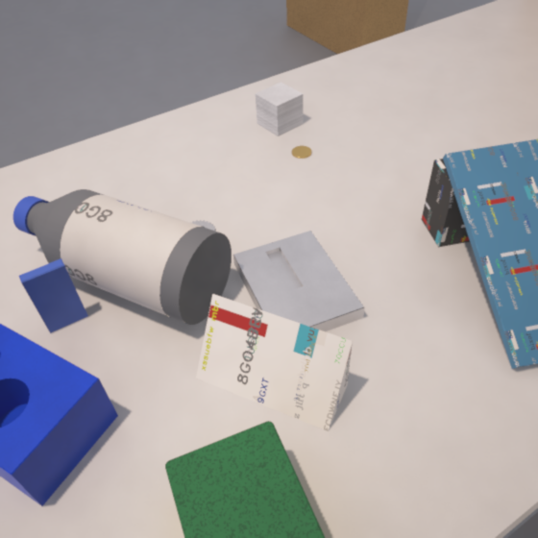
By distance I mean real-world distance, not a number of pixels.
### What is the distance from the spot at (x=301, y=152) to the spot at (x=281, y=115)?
0.046 m.

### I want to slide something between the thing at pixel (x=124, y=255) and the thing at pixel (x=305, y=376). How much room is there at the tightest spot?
0.019 m.

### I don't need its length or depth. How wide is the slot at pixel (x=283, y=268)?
0.012 m.

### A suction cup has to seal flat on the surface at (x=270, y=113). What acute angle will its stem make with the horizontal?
0 degrees.

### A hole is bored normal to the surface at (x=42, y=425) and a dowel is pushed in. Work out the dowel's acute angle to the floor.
90 degrees.

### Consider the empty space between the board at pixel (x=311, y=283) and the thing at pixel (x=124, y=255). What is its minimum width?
0.009 m.

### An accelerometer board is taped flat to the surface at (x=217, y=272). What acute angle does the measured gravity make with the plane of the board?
0 degrees.

